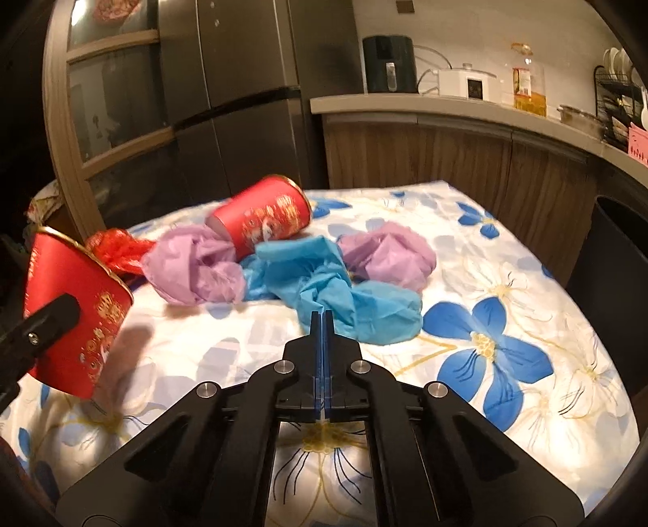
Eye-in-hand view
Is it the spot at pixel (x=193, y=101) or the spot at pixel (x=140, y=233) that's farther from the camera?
spot at pixel (x=193, y=101)
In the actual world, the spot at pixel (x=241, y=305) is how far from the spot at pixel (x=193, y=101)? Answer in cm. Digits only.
99.9
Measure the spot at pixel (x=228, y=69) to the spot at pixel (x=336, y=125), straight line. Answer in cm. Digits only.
43.3
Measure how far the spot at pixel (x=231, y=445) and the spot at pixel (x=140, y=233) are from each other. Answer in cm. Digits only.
42.3
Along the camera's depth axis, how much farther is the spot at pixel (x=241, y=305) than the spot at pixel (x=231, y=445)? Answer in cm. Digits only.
12.8
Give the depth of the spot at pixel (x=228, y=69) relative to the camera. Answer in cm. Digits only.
61.0
